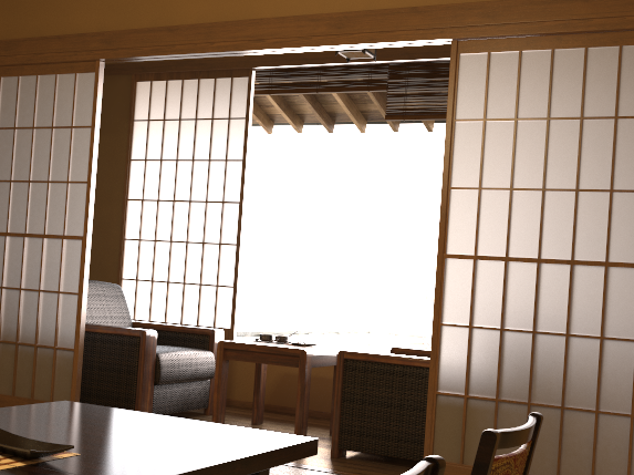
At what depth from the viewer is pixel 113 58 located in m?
5.06

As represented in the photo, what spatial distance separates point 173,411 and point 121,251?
178 cm

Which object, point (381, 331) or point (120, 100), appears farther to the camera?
point (381, 331)

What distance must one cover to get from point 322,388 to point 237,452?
3.63 metres

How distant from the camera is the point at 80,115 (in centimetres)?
879

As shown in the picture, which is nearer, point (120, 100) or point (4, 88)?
point (120, 100)

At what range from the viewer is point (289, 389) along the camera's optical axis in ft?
20.9

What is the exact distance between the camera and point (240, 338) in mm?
8576

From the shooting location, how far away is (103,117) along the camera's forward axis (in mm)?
7156

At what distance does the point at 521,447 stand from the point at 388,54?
13.9 feet

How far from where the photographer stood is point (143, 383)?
208 inches

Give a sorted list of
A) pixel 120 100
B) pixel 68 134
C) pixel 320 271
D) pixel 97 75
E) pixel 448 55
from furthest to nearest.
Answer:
pixel 320 271, pixel 68 134, pixel 120 100, pixel 448 55, pixel 97 75

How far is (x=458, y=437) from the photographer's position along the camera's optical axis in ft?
21.8

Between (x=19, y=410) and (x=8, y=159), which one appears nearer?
(x=19, y=410)

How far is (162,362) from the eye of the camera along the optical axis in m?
5.40

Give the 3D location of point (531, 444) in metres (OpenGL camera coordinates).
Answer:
(0.54, -0.52, -2.49)

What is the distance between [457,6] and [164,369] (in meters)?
2.51

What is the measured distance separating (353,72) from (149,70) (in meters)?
1.54

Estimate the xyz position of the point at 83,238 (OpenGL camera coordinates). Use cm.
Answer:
(-123, -1, -508)

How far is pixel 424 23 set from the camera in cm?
436

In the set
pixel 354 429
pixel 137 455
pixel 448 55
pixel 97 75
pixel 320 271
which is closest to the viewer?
pixel 137 455

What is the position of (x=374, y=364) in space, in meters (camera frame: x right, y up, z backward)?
(0.27, -0.61, -4.73)

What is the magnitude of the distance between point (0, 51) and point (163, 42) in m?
1.08
